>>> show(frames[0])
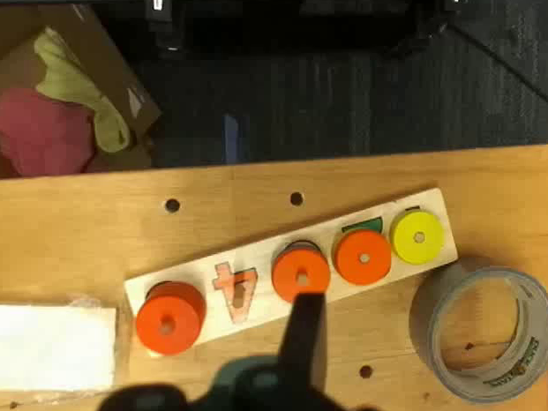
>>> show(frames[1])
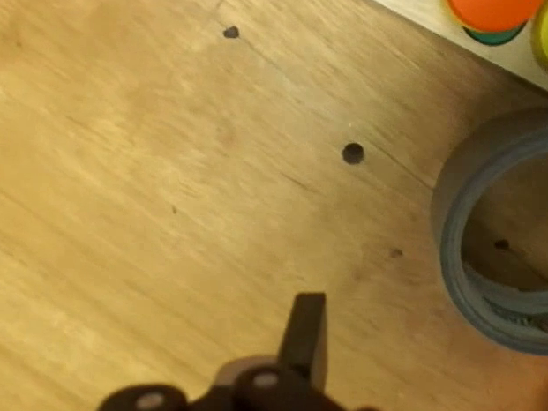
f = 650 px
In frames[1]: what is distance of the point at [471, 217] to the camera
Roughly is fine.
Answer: 1 foot.
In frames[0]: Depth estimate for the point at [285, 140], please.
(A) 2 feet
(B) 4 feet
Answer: B
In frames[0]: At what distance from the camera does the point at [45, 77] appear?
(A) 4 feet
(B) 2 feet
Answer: A
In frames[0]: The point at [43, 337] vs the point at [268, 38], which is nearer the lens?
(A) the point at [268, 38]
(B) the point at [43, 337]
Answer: B
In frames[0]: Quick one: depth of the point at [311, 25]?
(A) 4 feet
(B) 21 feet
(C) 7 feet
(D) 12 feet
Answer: A
